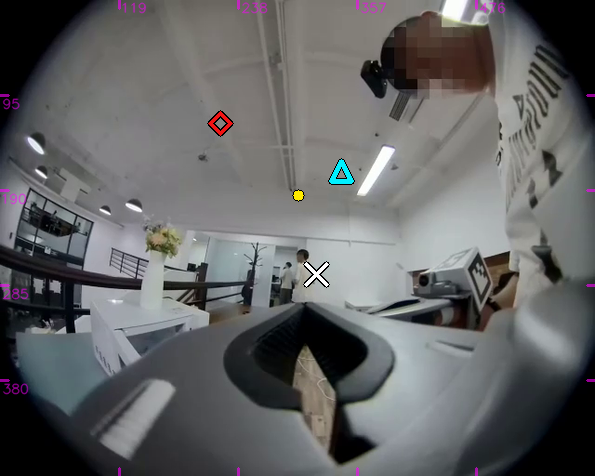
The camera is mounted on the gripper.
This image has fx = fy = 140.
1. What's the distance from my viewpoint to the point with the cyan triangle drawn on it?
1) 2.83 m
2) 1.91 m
1
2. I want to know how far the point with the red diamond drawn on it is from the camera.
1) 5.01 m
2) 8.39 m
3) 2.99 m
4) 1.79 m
4
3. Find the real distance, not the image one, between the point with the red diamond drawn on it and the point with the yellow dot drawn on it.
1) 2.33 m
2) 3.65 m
1
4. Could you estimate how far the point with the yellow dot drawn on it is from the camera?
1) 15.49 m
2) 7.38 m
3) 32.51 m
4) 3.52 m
4
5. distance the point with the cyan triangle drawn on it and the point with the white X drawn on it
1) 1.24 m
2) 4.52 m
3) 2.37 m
3
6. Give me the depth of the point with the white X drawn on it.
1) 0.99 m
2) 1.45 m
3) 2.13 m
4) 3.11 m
4
